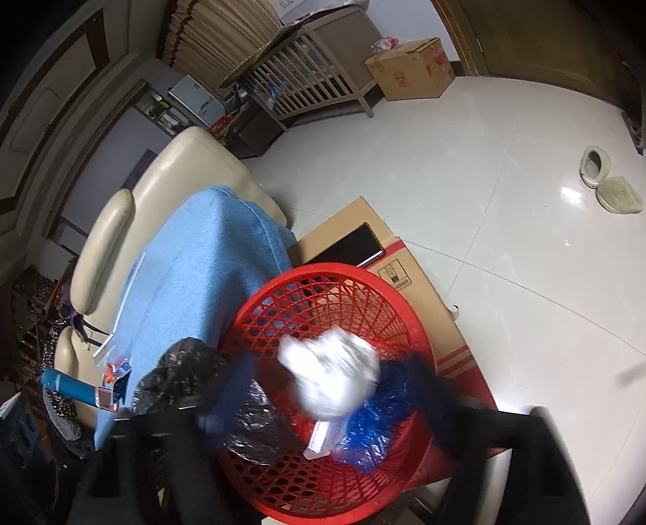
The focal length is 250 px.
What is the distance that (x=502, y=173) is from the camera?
2.467 feet

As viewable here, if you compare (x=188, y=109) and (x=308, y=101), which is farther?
(x=188, y=109)

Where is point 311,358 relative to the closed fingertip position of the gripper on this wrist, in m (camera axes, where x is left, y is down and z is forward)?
(0.010, 0.006, 0.009)

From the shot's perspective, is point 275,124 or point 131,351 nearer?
point 131,351

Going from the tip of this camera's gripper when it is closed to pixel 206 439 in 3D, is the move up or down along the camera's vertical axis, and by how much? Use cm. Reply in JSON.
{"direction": "down", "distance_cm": 1.7}

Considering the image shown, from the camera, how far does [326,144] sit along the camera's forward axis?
1.626 metres

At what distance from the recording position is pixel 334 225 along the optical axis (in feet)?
1.486

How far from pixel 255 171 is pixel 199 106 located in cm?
264.7

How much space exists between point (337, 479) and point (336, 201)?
1.212 metres

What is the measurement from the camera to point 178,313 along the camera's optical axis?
278 millimetres

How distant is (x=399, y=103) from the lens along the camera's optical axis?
1.388m

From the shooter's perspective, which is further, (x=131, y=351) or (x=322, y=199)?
(x=322, y=199)

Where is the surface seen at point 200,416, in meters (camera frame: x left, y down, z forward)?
(0.044, 0.046, 0.069)

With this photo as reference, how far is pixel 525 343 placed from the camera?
1.669 feet

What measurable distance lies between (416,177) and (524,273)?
654 mm

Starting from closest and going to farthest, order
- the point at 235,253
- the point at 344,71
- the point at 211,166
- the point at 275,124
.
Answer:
the point at 235,253
the point at 211,166
the point at 344,71
the point at 275,124

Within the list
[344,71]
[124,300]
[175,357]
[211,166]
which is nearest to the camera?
[175,357]

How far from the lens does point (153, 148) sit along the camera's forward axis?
10.169ft

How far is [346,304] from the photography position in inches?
10.56

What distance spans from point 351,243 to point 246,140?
2414mm

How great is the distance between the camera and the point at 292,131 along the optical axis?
86.54 inches

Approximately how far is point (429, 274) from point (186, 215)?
2.424ft

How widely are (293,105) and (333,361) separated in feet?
7.880

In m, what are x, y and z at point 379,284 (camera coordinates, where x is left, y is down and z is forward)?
(-0.041, -0.001, 0.192)

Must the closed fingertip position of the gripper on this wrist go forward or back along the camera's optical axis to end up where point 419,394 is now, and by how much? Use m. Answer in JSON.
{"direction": "back", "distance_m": 0.037}

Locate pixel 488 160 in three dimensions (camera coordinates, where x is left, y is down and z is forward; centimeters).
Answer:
(-70.6, -54.1, 81.4)

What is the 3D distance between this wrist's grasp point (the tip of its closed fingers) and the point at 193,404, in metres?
0.075
